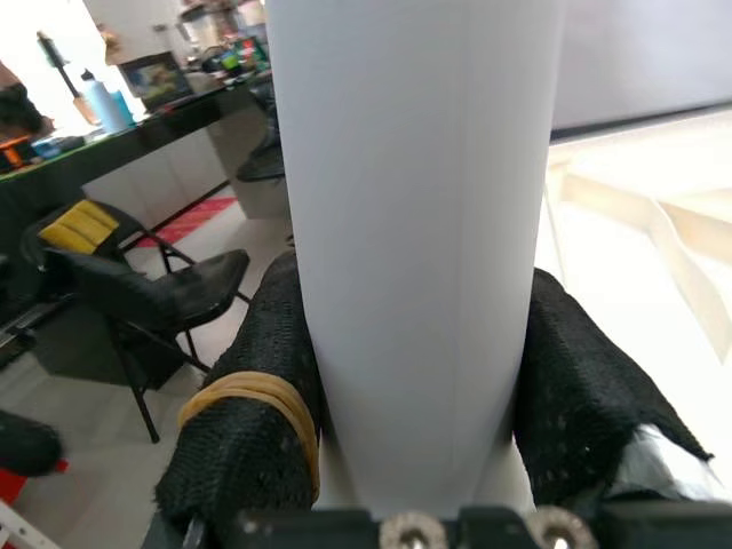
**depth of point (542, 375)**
About 6.5 cm from the camera.

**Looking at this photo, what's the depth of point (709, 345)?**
It's about 24.5 cm away.

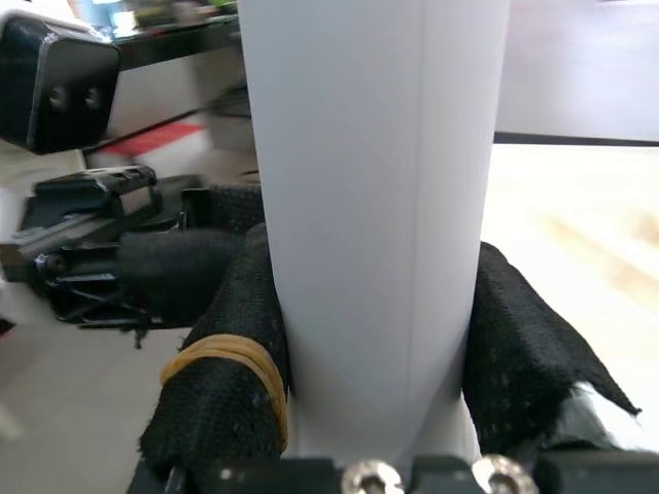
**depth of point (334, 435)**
About 7.7 cm from the camera.

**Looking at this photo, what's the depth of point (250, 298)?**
It's about 6.6 cm away.

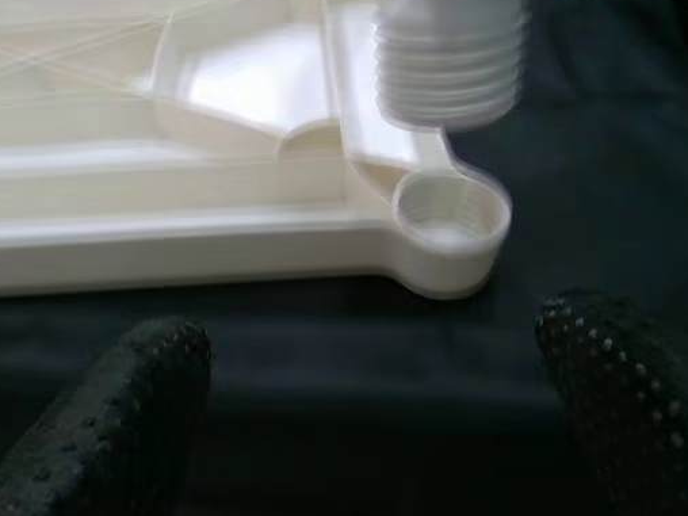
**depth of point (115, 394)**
About 6.8 cm from the camera.

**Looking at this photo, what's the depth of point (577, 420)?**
It's about 8.8 cm away.

